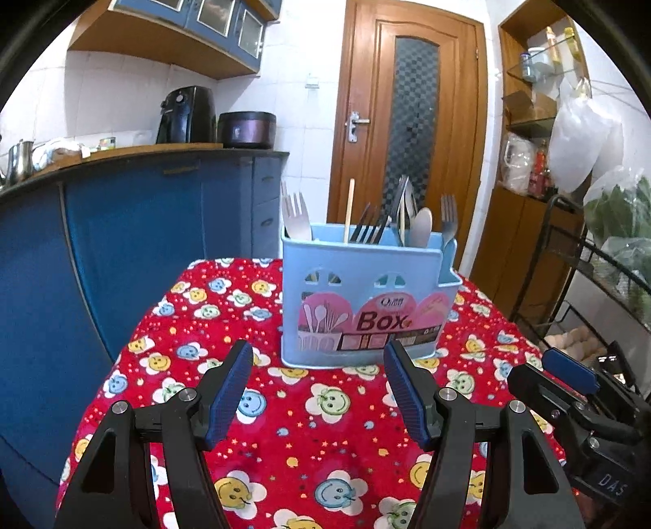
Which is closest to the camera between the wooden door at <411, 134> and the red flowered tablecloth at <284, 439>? The red flowered tablecloth is closer.
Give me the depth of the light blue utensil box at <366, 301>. That's 8.7in.
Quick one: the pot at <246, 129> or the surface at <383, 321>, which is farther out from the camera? The pot at <246, 129> lies farther out.
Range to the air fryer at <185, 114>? I'd estimate 27.7in.
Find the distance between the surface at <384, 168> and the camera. About 49.5in from the camera.
